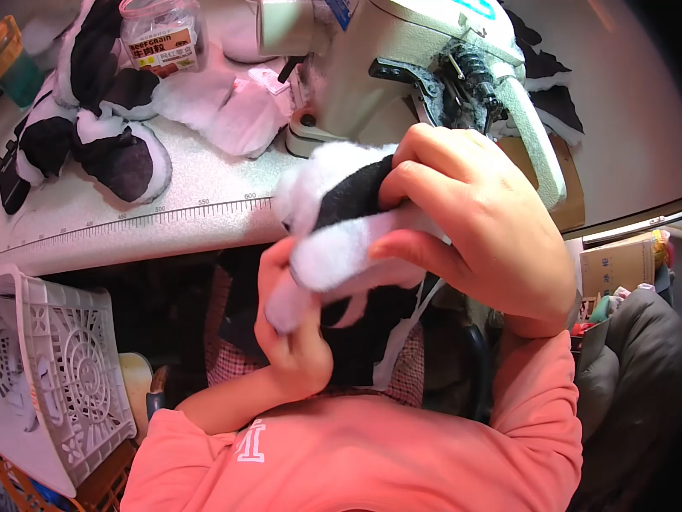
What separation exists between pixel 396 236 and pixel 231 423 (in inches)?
9.84

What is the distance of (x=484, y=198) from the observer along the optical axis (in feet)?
0.34

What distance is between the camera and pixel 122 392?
13.06 inches

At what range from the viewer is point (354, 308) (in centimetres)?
18.5

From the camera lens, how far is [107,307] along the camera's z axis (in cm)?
36.0

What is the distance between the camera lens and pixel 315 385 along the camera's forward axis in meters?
0.18

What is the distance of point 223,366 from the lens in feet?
1.26

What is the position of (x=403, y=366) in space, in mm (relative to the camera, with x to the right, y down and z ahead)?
(110, 188, 412)

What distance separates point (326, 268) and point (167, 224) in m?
0.20

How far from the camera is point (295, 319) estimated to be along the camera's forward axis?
0.16m

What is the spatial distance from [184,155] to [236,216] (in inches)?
3.86

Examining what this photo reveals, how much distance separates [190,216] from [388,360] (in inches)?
11.86

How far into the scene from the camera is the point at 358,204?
16.1 cm

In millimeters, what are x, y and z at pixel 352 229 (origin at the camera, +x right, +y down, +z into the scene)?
(6, -14, 142)

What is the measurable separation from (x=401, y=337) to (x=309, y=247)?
10.44 inches

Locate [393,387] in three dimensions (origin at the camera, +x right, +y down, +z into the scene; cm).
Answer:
(8.7, 20.4, 37.0)

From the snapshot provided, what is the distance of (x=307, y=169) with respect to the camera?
0.427 feet
